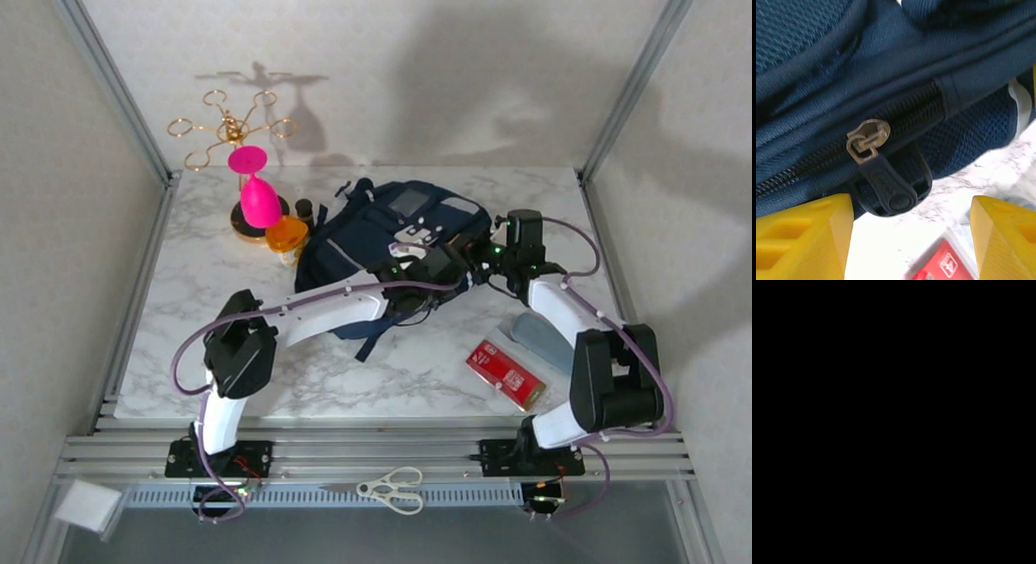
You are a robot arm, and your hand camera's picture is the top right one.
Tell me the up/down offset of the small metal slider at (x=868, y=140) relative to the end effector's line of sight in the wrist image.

Approximately 0.030 m up.

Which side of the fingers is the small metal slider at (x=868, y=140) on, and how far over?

It comes to 0.015 m left.

